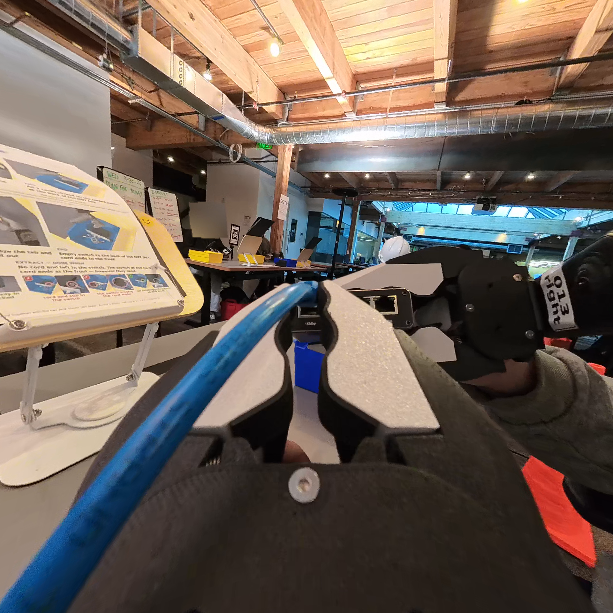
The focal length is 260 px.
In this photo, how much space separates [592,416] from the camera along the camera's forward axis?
220 mm

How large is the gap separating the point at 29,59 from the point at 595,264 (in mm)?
5343

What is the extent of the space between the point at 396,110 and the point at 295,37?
1.640 meters

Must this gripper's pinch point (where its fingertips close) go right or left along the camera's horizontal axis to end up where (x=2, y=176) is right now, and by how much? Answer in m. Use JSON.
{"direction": "left", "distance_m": 0.414}

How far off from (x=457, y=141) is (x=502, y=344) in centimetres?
469.5

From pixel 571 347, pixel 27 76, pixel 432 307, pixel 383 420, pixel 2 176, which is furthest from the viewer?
pixel 27 76

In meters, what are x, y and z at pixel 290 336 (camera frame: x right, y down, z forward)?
(-0.006, 0.012, 0.106)

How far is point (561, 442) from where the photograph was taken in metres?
0.237

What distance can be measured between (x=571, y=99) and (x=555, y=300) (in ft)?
14.042

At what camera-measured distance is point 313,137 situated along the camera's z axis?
13.032 feet

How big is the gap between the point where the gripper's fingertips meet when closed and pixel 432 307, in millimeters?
120

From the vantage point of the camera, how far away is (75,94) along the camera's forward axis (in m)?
3.447

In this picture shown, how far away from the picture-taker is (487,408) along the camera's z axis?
256 mm

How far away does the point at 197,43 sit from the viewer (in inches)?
113.83

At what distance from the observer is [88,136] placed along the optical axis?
364.5 centimetres

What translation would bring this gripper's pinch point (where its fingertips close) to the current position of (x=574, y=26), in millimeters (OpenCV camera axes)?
(2620, -2729, 2369)

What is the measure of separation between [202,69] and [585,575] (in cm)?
604.1

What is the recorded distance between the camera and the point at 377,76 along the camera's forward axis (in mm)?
3547

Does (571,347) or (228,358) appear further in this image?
(571,347)

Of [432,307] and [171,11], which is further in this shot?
[171,11]

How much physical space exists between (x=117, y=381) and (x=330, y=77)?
4.042m

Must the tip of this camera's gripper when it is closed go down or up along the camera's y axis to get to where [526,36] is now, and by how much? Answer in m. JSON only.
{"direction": "up", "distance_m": 2.809}

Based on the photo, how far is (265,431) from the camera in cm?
7.0

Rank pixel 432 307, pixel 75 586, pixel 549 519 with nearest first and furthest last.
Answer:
pixel 75 586, pixel 432 307, pixel 549 519

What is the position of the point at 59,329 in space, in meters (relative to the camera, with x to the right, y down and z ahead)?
(-0.283, 0.027, 0.295)

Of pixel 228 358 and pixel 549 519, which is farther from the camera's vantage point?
pixel 549 519

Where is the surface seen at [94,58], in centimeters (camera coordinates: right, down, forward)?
(-252.5, -294.2, 305.6)
